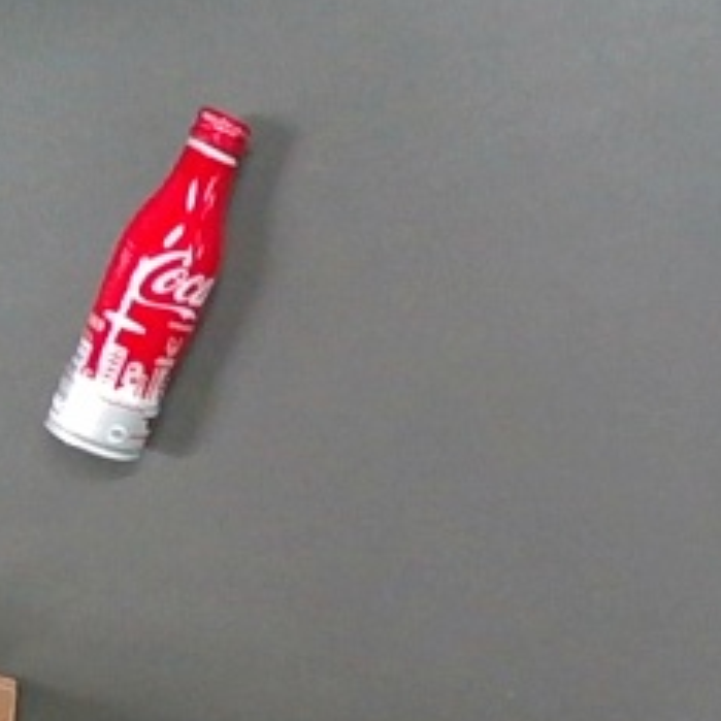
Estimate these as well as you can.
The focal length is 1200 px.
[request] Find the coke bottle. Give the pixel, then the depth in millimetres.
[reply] [156, 286], 620 millimetres
